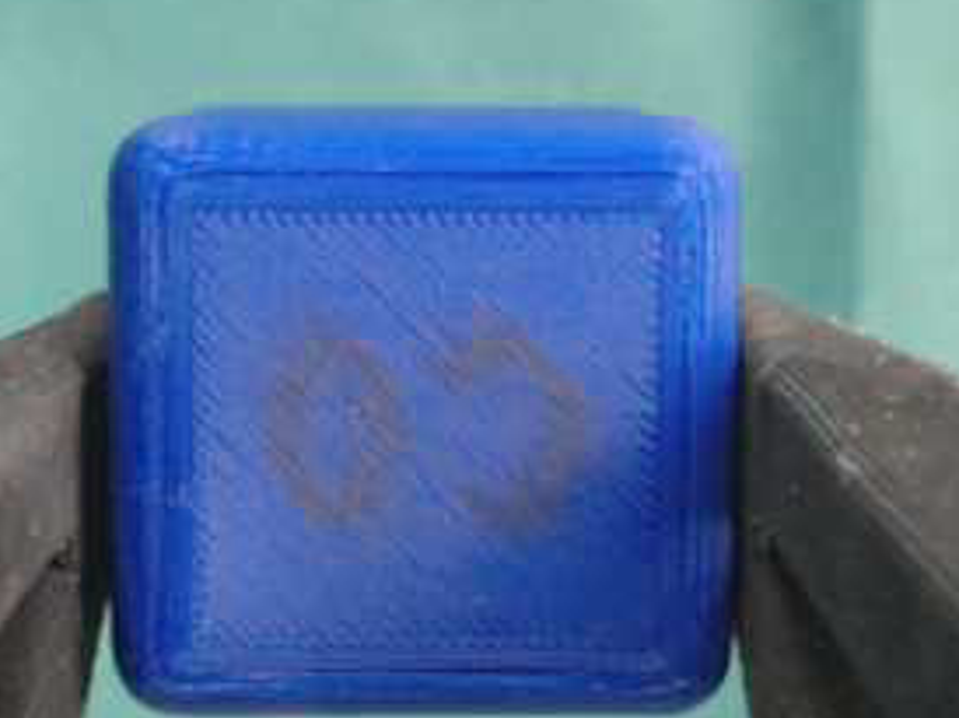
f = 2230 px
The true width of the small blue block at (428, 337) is 1.5 inches.
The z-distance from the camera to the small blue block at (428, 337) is 5.5 inches.
